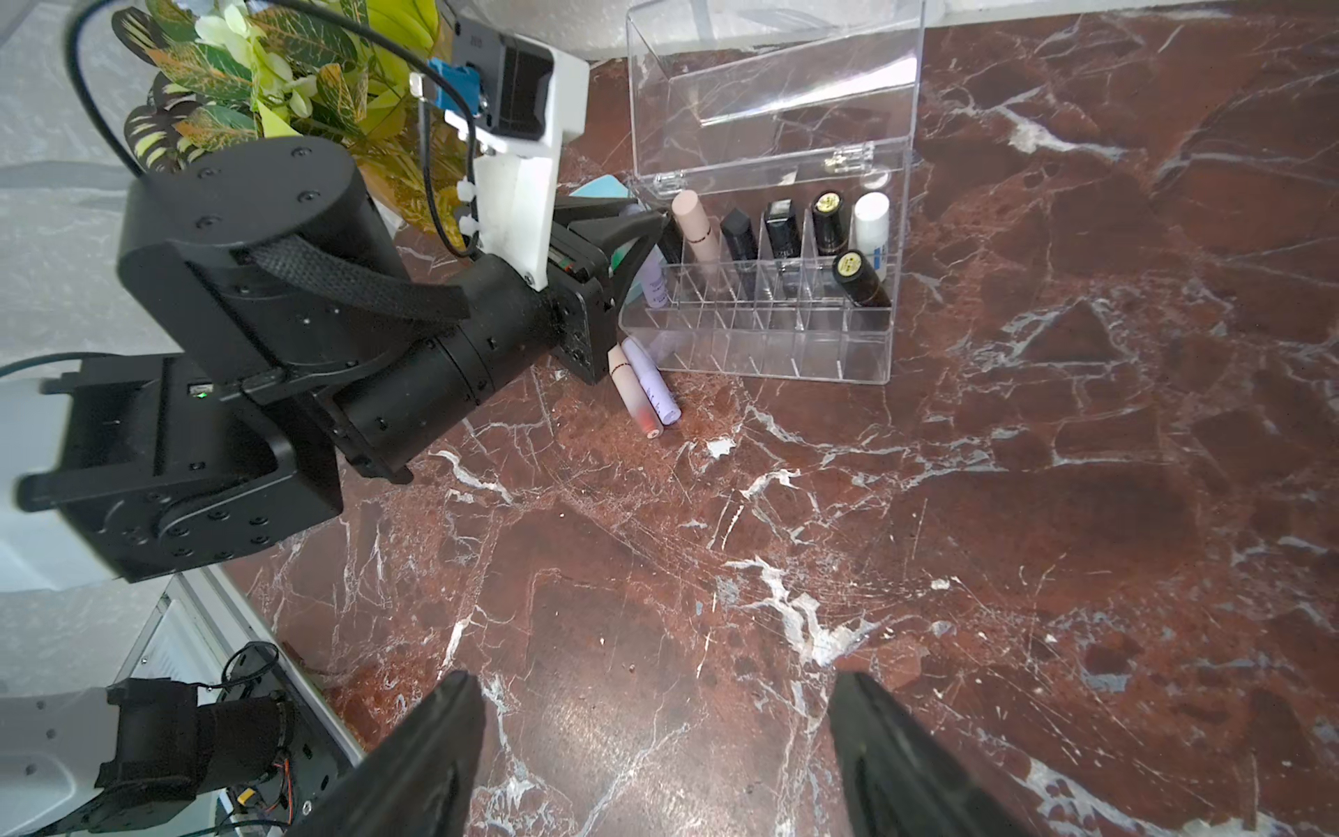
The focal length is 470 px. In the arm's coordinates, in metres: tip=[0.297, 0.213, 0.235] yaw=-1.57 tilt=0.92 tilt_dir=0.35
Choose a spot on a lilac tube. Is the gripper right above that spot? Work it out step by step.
Lilac tube: pixel (648, 376)
Where the gripper would land: (810, 648)
Offset right in the image ≈ -0.102 m
Offset up in the image ≈ 0.185 m
Image right, in the arm's axes = (cos(yaw), sin(yaw)) = (cos(-1.57), sin(-1.57)) = (0.001, -1.000)
Image up, in the arm's axes = (-sin(yaw), cos(yaw)) = (1.000, 0.001)
Move = offset right × image right + offset up × image up = -0.102 × (0.001, -1.000) + 0.185 × (1.000, 0.001) = (0.185, 0.102) m
New position = tip + move = (0.297, 0.213) + (0.185, 0.102) = (0.482, 0.315) m
Length of the move = √(0.185² + 0.102²) = 0.211 m
Lined up (within 0.02 m)? 0.211 ≥ 0.02, so no
